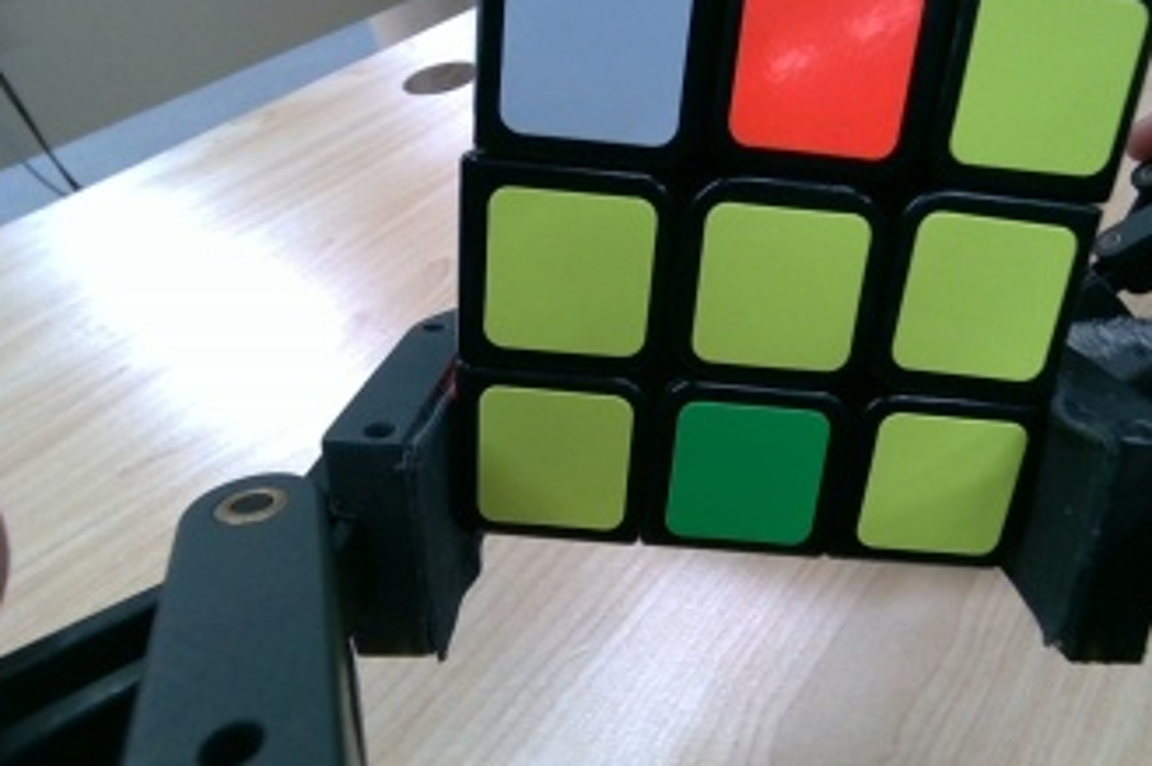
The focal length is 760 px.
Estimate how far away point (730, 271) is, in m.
0.07
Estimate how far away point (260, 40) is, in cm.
146.9
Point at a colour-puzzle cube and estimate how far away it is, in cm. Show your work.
Location: (803, 117)
Edges: (463, 215), (1084, 266)
Span in the image = sqrt((1084 - 463)**2 + (266 - 215)**2) = 623 px
True span ~ 6.1 cm
Depth = focal length * true span / span in the image = 760 * 6.1 / 623 = 7.4 cm
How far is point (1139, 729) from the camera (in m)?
0.16
